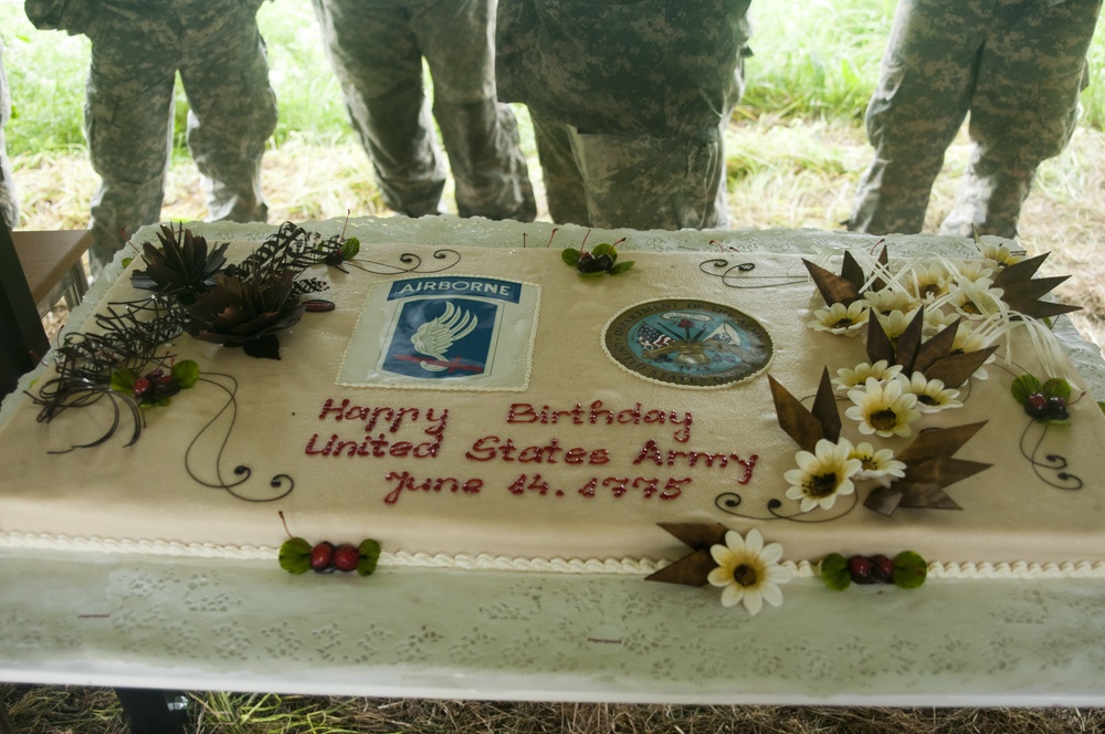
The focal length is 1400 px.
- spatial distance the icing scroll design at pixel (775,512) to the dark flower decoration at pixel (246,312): 0.472 m
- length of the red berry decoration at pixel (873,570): 0.079 m
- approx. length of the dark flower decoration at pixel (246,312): 0.102 m
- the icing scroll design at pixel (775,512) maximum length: 0.105 m
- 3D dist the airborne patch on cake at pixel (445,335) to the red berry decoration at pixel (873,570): 0.411 m
